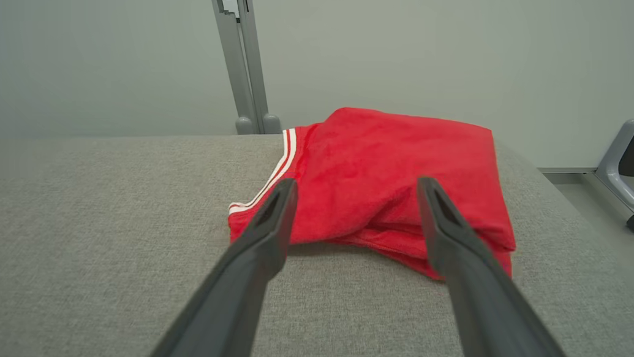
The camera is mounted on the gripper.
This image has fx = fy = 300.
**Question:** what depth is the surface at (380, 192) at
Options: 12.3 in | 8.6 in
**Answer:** 8.6 in

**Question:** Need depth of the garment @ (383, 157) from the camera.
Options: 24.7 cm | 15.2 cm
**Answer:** 24.7 cm

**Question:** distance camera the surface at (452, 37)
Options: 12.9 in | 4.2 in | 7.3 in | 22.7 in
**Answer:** 22.7 in

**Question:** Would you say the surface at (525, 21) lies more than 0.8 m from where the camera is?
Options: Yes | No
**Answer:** No

